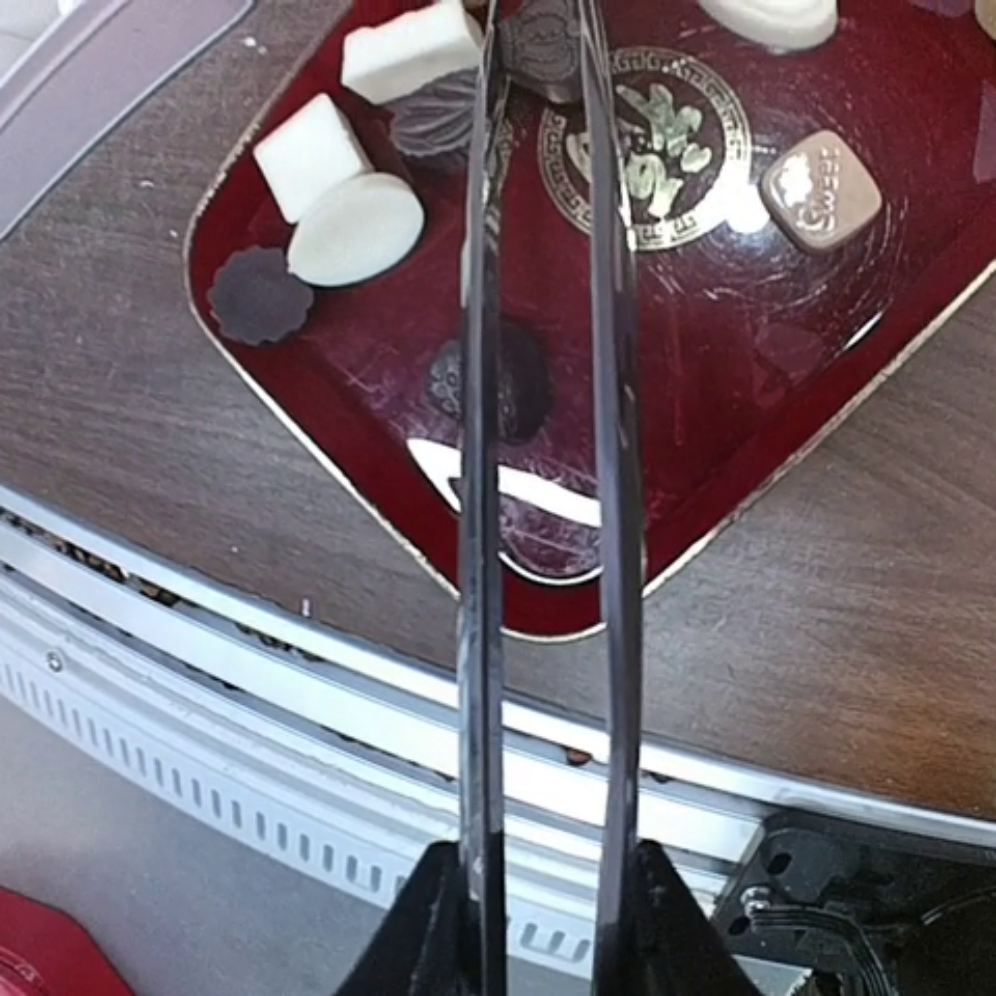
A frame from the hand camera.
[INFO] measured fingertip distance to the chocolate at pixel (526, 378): 12.2cm.
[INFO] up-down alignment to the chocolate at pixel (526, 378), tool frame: Up: 4.1cm.
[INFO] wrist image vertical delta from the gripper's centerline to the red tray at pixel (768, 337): Up: 5.5cm.
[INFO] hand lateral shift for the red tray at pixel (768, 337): Right: 5.8cm.
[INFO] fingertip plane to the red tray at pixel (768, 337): 10.9cm.
